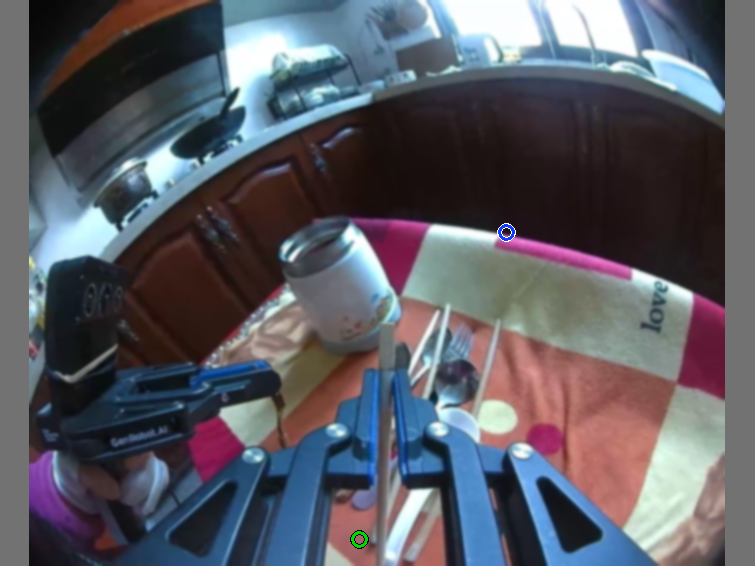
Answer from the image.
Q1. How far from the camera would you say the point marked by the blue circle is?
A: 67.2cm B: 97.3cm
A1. B

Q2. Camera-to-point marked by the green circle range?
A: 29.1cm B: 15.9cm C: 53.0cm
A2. B

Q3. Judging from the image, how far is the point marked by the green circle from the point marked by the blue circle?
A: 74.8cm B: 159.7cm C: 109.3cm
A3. C

